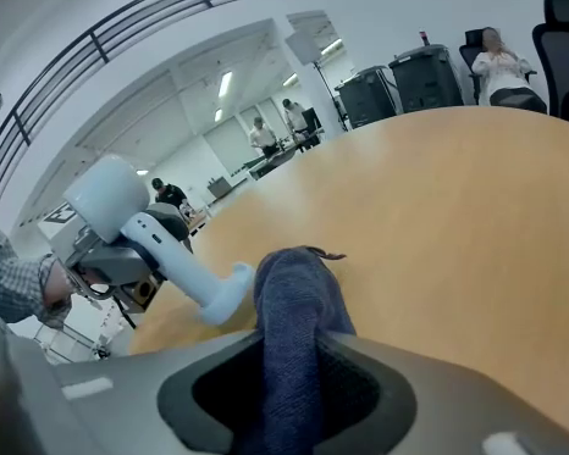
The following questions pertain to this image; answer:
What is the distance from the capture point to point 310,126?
2.39m

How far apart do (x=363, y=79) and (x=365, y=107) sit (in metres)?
0.26

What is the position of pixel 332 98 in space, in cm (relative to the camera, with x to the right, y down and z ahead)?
(49.6, -140.0, 174.7)

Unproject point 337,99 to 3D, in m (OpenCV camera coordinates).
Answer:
(0.553, -1.401, 1.758)

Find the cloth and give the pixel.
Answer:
(296, 300)

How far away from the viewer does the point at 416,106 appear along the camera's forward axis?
1.16 metres

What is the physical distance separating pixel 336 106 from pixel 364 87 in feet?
1.34

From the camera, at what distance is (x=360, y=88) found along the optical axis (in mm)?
1434

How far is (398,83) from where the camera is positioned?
45.87 inches

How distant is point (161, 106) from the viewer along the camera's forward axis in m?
2.05

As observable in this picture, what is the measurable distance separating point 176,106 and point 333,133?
228.7 cm

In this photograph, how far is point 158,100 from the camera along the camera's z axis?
6.128ft

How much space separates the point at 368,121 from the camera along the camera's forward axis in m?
1.59

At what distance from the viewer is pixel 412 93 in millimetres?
1129
